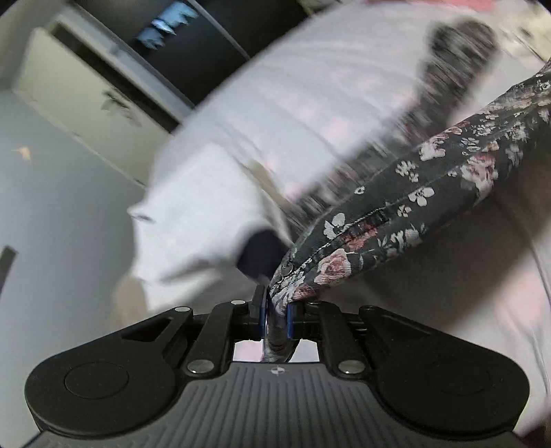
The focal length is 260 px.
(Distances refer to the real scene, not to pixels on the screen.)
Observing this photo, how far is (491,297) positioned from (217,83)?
2514 millimetres

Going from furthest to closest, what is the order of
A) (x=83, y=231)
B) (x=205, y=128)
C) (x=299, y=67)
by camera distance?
(x=83, y=231), (x=205, y=128), (x=299, y=67)

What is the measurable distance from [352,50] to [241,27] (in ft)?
6.110

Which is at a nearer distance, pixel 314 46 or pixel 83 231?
pixel 314 46

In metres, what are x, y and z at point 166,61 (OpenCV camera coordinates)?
(-0.985, -1.529, 1.770)

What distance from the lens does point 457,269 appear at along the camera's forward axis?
21.5cm

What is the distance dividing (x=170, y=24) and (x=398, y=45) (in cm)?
210.7

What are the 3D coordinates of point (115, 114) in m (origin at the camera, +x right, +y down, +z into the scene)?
(-1.298, -0.947, 1.615)

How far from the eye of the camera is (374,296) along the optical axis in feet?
0.848

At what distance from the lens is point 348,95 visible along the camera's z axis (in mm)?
458

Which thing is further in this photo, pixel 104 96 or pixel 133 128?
pixel 133 128

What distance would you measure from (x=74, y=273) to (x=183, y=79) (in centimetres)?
186.7

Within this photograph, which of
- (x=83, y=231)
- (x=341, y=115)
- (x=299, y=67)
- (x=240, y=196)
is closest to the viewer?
(x=240, y=196)

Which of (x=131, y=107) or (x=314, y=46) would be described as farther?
(x=131, y=107)

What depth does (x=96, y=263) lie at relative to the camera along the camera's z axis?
1.199 m

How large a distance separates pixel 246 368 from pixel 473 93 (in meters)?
0.453

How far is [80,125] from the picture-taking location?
58.60 inches

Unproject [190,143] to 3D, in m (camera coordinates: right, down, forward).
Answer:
(-0.324, -0.333, 0.884)

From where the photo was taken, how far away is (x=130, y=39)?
4.828ft

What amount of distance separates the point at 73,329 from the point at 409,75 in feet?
4.926

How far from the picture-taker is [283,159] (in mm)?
472

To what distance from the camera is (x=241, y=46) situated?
188.1 cm

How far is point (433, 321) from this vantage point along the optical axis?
208 millimetres
